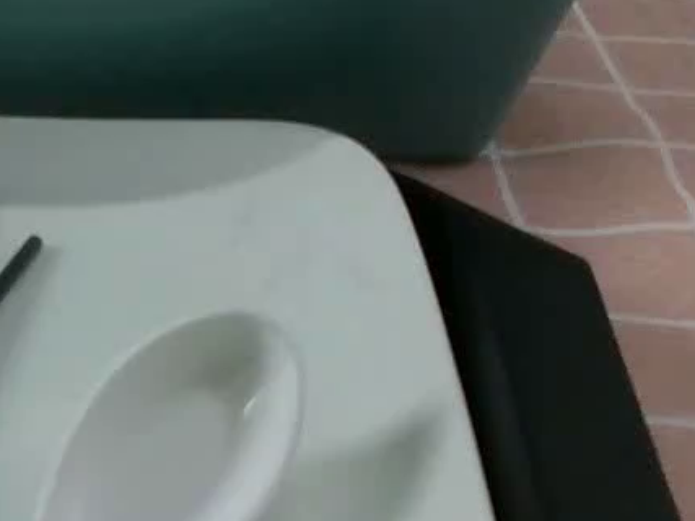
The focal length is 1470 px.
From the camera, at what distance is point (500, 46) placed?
0.420 metres

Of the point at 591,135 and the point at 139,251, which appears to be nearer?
the point at 139,251

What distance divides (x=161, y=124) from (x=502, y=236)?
0.096 meters

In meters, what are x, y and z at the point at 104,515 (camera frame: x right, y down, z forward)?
(-0.050, 0.053, 0.302)

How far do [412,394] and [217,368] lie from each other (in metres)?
0.045

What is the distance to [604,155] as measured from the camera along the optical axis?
1.541ft

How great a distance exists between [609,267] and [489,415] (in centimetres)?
9.6

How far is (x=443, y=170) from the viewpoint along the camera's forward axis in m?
0.452

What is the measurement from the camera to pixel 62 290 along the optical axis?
358 millimetres

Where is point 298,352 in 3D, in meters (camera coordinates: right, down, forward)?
(-0.011, 0.022, 0.347)

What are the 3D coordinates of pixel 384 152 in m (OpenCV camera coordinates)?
(0.011, -0.032, 0.449)

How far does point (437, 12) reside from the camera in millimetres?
406

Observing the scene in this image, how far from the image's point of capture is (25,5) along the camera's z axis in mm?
390

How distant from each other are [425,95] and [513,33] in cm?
3.1

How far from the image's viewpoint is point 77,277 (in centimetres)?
36.2

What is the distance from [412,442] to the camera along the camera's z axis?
331 mm

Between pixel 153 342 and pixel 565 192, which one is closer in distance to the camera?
pixel 153 342

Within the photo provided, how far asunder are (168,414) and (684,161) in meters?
0.211

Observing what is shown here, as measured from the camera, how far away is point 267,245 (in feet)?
1.251
